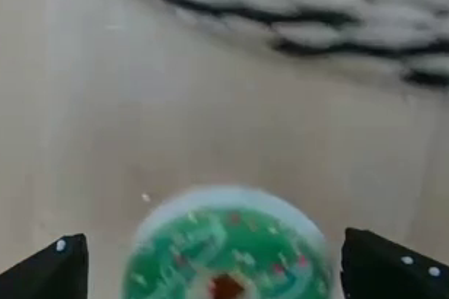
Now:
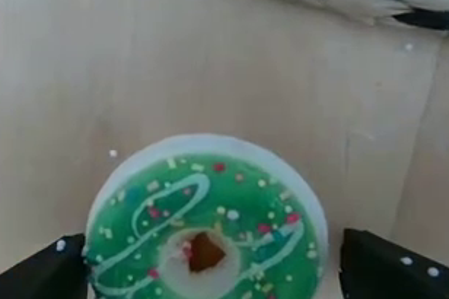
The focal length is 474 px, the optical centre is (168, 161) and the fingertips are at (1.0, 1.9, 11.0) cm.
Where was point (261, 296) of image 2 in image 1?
out of view
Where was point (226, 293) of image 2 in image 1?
out of view
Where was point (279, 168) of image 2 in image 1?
[290, 215]
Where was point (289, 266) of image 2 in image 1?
out of view
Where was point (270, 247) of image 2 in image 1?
[284, 285]
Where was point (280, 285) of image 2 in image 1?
out of view
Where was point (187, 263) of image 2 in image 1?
out of view
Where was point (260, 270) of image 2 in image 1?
out of view
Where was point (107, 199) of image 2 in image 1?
[138, 247]
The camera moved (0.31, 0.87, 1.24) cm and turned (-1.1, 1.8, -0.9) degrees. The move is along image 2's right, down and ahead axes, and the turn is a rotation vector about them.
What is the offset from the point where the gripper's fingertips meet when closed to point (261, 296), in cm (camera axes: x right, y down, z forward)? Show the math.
Same point in image 1: out of view, so can't triangulate
Estimated depth ≈ 9.2 cm
Right of the camera = (x − centre x) × depth / focal length = (261 − 168) × 9.2 / 474 = 1.8 cm
Down from the camera = (y − centre y) × depth / focal length = (296 − 161) × 9.2 / 474 = 2.6 cm
From the fingertips = (right, down, depth) − fingertips = (1.8, 2.6, 9.2) − (1.0, 1.9, 11.0) = (0.8, 0.7, -1.8) cm
Would the fingertips close on that exact spot? yes
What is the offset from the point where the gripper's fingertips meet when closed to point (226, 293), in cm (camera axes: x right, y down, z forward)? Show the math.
Same point in image 1: out of view, so can't triangulate
Estimated depth ≈ 9.3 cm
Right of the camera = (x − centre x) × depth / focal length = (226 − 168) × 9.3 / 474 = 1.1 cm
Down from the camera = (y − centre y) × depth / focal length = (293 − 161) × 9.3 / 474 = 2.6 cm
From the fingertips = (right, down, depth) − fingertips = (1.1, 2.6, 9.3) − (1.0, 1.9, 11.0) = (0.1, 0.7, -1.7) cm
Would the fingertips close on that exact spot? yes
